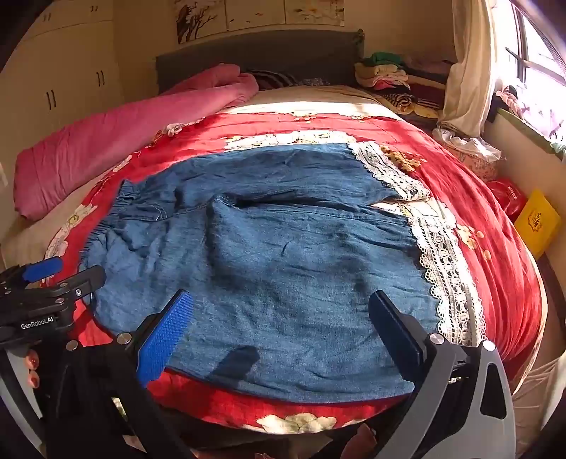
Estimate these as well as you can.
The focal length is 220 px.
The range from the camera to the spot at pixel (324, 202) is 25.7 cm.
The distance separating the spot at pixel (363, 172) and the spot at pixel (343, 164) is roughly 3.6 cm.
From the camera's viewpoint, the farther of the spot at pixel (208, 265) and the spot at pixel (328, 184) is the spot at pixel (328, 184).
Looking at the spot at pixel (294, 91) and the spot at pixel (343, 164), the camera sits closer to the spot at pixel (343, 164).
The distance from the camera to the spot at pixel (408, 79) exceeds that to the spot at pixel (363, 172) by 83.6 cm.
